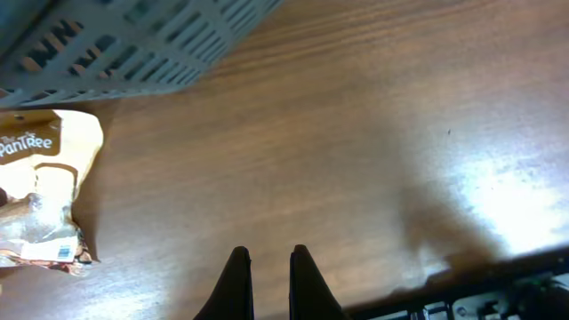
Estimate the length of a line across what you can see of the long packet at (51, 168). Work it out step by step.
Actual span ~ 18.7 cm
Endpoints: (51, 110), (51, 268)
Span in the image = 268 - 110 = 158 px
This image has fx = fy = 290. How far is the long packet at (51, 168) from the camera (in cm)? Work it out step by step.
Depth = focal length * actual span / span in the image = 290 * 18.7 / 158 = 34.3 cm
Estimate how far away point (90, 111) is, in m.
0.344
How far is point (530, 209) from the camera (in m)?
0.348
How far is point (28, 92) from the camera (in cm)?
11.7
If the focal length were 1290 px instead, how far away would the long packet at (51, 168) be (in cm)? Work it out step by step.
Depth = focal length * actual span / span in the image = 1290 * 18.7 / 158 = 152.7 cm
